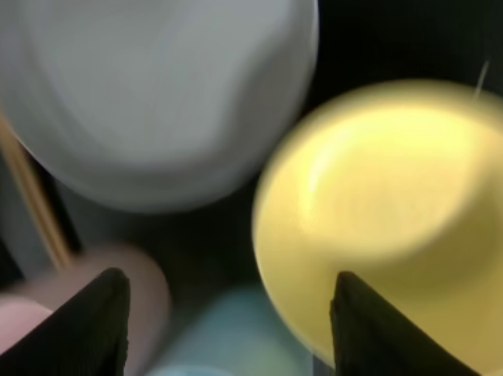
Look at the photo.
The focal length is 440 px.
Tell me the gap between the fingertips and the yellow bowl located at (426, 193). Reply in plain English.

14.2 cm away.

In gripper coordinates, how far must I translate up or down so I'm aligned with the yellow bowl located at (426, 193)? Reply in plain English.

It's 3.9 cm down.

